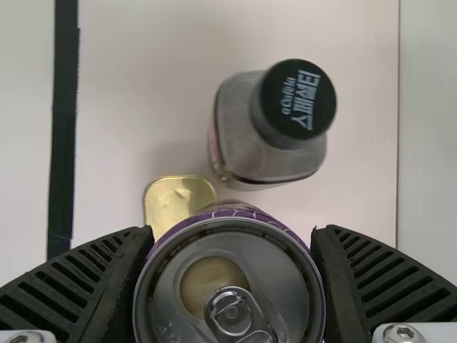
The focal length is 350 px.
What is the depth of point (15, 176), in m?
0.279
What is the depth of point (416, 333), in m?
0.065
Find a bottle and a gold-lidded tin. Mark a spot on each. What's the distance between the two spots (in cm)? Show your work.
Bottle: pixel (273, 115), depth ≈ 15.4 cm
Gold-lidded tin: pixel (174, 198), depth ≈ 25.6 cm
Gap across the image ≈ 7.5 cm
Depth gap = 25.6 − 15.4 = 10.2 cm
Total distance = √(gap across the image² + depth gap²) = √(7.5² + 10.2²) = 12.7 cm
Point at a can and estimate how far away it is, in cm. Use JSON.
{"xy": [229, 303], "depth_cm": 9.5}
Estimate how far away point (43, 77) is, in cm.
28.3
